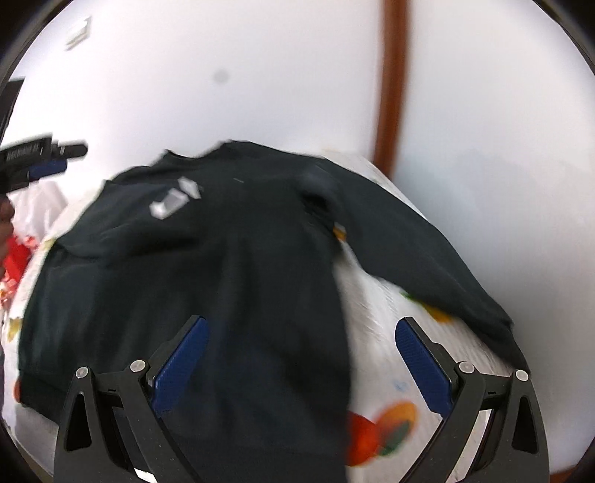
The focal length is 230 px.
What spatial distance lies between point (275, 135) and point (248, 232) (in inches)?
13.41

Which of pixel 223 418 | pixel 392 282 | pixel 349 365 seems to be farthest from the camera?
pixel 392 282

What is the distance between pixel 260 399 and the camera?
140 mm

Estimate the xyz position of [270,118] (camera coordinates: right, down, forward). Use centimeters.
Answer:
(-7.5, -31.4, 47.0)

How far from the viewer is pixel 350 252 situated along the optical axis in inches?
11.07

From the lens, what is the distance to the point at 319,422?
130mm

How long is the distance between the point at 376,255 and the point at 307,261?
85 mm

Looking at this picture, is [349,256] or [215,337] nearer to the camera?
[215,337]

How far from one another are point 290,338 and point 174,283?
0.135m

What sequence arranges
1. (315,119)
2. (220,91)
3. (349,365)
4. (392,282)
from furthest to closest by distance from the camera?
(315,119) > (220,91) > (392,282) > (349,365)

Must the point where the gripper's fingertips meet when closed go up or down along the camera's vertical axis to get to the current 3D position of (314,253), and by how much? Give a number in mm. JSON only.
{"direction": "up", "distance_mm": 35}

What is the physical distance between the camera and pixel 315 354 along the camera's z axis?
176 millimetres

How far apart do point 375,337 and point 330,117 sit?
1.667 feet

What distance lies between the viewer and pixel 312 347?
18.1 cm

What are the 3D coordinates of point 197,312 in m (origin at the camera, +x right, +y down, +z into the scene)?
(-0.098, 0.057, 0.195)

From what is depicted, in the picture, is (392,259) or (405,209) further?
(405,209)

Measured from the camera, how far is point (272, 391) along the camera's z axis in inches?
5.68

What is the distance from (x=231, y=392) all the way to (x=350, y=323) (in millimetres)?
128

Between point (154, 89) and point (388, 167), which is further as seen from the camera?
point (388, 167)

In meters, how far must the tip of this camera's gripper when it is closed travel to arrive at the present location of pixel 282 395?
0.070

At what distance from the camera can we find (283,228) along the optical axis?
285 mm

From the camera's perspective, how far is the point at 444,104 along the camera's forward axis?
12.28 inches

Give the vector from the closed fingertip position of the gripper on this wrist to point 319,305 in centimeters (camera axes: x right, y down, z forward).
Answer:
(1.6, 1.4, 8.3)

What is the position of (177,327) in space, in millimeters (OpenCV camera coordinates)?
(-116, 70, 182)

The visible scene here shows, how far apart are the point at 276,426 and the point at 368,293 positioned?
165 mm

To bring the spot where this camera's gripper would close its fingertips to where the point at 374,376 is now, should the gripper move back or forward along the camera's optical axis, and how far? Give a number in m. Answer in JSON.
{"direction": "forward", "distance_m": 0.045}

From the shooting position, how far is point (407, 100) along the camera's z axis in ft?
1.349
